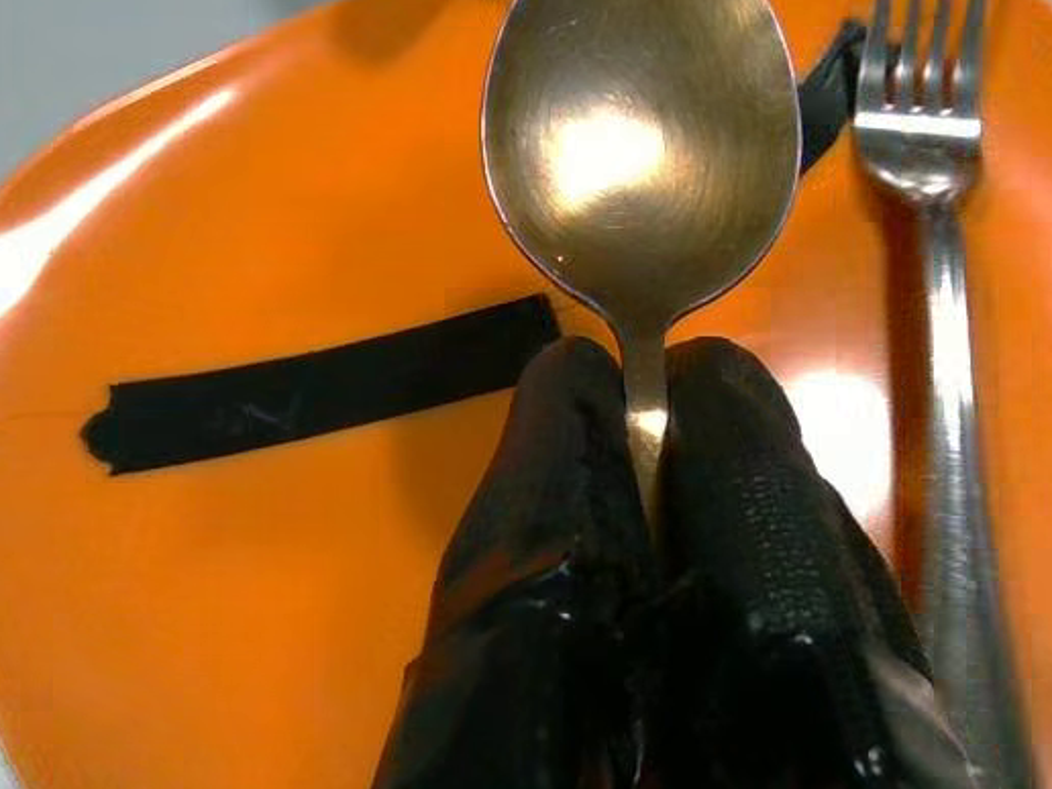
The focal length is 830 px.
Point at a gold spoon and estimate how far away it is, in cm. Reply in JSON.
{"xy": [641, 98], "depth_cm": 11.0}
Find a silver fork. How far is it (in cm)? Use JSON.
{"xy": [926, 178], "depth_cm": 14.6}
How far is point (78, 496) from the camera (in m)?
0.14
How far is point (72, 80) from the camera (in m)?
0.17
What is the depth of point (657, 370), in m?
0.10
